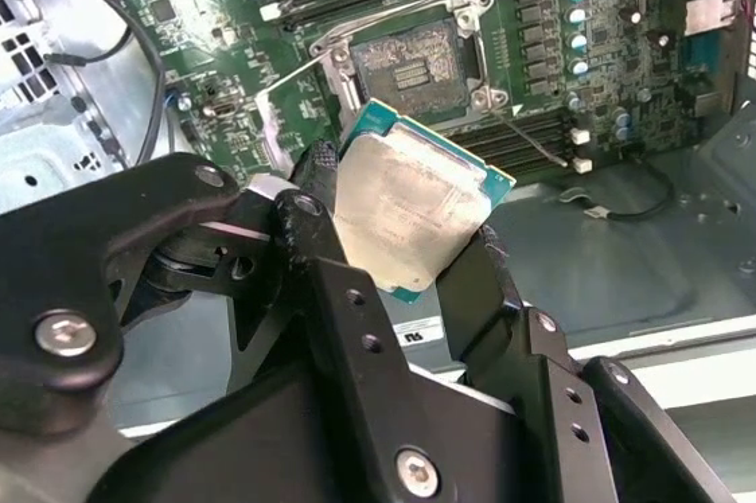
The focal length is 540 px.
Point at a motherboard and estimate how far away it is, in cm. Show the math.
Location: (558, 47)
Endpoints: (162, 53), (719, 53)
Span in pixels = 719 − 162 = 557 px
Real span ≈ 30.6 cm
Depth = focal length × real span / span in pixels = 540 × 30.6 / 557 = 29.7 cm
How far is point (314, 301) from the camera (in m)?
0.085
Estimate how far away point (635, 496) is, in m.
0.095
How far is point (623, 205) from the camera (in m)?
0.307
